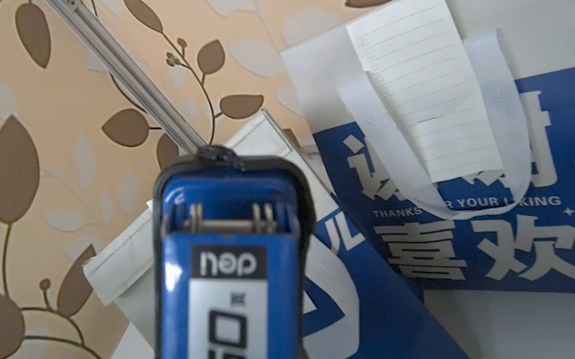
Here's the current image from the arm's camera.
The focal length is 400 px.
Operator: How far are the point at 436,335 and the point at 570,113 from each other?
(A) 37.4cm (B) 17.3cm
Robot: B
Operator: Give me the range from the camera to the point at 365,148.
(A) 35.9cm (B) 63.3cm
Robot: A
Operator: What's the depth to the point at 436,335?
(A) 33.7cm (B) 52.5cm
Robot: A
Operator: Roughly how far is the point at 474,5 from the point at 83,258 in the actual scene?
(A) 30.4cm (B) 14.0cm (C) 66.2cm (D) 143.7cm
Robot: C
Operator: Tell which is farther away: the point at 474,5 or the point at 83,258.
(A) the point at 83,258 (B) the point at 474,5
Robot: A
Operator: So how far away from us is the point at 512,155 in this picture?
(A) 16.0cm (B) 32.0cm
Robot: B
